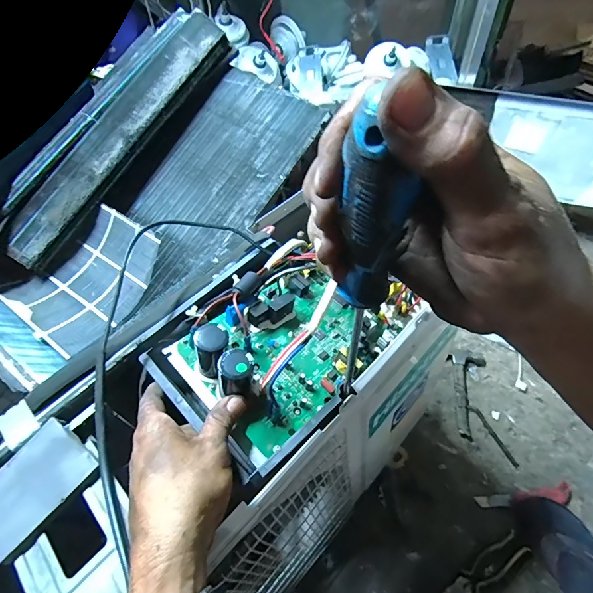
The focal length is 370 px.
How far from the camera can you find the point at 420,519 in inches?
28.22

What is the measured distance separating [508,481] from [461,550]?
17.5 centimetres

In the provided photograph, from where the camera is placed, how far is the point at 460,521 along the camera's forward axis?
2.343ft

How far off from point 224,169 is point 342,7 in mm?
1283

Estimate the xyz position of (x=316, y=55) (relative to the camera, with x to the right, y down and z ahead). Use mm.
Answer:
(64, -779, 1204)

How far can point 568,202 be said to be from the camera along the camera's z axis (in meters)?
1.094

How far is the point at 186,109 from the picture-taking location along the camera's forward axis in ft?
2.383

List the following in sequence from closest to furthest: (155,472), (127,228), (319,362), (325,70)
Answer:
(155,472)
(319,362)
(127,228)
(325,70)

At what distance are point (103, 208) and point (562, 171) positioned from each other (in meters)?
1.206

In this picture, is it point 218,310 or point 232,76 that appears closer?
point 218,310

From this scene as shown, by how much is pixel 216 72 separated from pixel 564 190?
1010mm

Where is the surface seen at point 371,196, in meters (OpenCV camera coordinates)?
(0.029, -0.039, 0.144)

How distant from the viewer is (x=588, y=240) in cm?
121.0

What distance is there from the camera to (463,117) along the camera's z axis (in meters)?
0.114

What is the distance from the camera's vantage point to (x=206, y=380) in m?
0.346

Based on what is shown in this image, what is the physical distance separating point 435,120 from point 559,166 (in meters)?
1.246

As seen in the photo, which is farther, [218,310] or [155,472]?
[218,310]

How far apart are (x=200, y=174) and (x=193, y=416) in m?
0.506

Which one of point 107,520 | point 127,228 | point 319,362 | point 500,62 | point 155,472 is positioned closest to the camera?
point 155,472

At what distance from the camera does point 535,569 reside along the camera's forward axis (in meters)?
0.664

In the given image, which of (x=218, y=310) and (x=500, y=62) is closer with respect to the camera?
(x=218, y=310)

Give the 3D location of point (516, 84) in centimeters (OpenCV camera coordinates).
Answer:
(93.6, -90.6, 160.0)

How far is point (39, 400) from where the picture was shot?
35.4 centimetres
